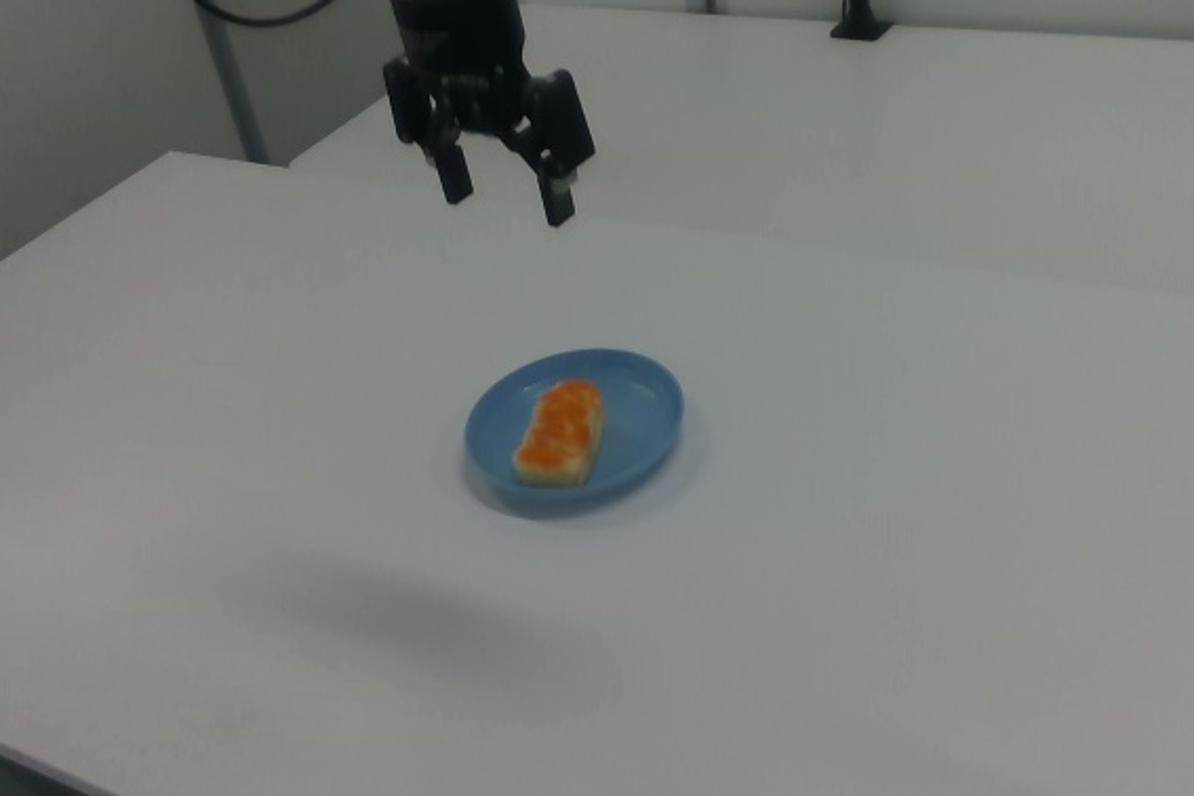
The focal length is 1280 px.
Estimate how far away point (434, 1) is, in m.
0.76
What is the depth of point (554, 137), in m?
0.78
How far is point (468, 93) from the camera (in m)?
0.81
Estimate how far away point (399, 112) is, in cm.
85.8
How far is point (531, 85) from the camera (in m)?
0.78
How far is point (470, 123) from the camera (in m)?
0.82
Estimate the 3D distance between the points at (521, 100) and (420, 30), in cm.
7.4
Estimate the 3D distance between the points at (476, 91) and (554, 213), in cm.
9.2
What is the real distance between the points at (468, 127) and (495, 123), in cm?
3.5
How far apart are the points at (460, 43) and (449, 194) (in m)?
0.14
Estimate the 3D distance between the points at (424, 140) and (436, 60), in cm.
10.0
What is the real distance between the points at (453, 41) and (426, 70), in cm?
3.0
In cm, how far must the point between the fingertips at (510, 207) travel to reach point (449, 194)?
4.6
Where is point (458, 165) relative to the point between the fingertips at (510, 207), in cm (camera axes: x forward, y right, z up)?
1.3, -3.8, 3.0
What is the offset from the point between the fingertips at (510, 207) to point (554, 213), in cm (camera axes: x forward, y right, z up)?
-3.8, 3.3, -0.7
